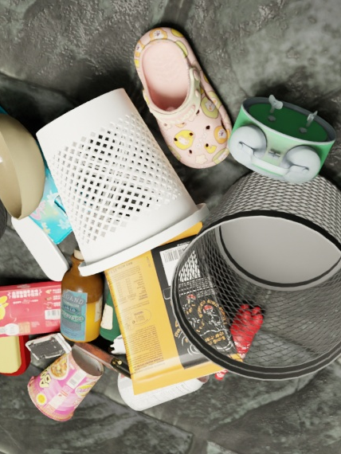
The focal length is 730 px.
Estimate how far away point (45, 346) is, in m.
1.219
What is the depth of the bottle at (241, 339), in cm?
113.0
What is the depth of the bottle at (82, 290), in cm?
116.5
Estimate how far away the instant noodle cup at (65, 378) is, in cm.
125.3
